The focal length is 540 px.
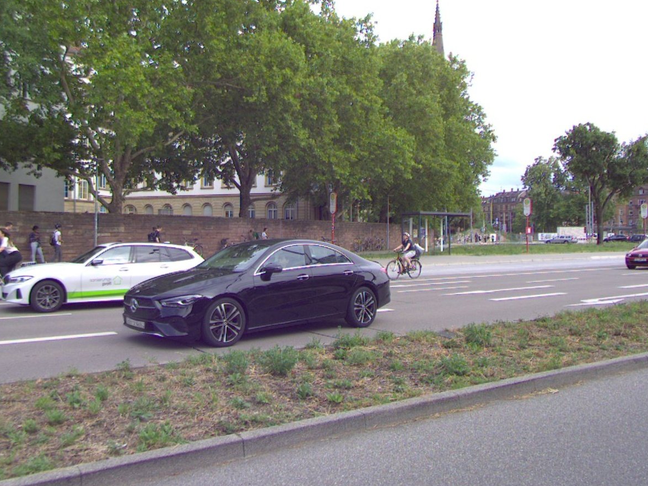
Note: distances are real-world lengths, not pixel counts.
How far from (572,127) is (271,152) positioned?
35896 mm

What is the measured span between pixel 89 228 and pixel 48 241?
3.16m

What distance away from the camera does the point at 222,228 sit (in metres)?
30.3

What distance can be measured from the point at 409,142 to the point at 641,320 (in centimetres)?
2786

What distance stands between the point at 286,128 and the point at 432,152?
65.7 ft

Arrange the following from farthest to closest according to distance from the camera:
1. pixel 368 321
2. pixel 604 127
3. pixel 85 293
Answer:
pixel 604 127 → pixel 85 293 → pixel 368 321

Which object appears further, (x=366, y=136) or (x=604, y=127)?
(x=604, y=127)

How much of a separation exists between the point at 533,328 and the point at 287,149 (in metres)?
23.0

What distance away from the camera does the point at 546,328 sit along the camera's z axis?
7.85 meters

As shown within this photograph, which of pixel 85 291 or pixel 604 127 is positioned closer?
pixel 85 291

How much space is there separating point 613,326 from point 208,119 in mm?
26739

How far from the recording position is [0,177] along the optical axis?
2992 centimetres

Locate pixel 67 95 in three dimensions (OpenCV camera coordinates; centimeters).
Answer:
(-1198, -661, 2392)

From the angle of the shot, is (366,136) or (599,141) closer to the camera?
(366,136)

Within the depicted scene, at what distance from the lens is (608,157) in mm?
51837

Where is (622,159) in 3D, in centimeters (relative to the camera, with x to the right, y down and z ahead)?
(2613, -716, 5126)

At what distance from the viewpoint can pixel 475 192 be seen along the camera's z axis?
60.3 meters

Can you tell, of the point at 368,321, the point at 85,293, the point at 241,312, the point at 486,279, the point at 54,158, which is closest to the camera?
the point at 241,312

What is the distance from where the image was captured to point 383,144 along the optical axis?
32478mm

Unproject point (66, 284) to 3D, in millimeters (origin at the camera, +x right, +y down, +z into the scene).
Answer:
(-5494, 856, 11086)

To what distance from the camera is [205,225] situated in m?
29.3

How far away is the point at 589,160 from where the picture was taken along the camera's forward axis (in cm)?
5151

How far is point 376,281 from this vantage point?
30.7ft
